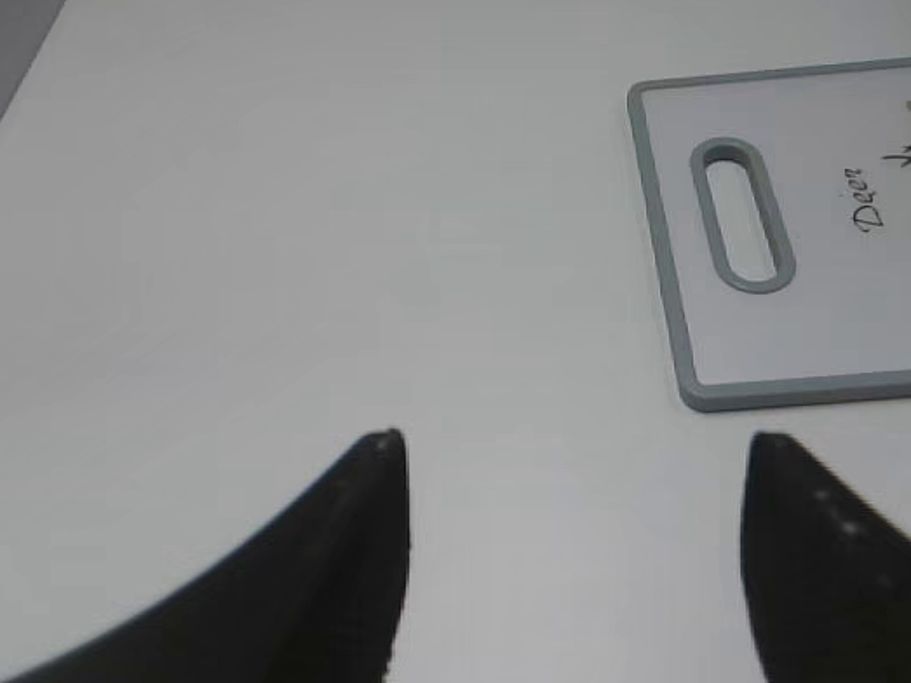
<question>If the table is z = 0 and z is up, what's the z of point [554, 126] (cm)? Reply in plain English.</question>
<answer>It's 0.0 centimetres up.</answer>
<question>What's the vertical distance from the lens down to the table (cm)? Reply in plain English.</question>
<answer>It's 33.7 centimetres up.</answer>
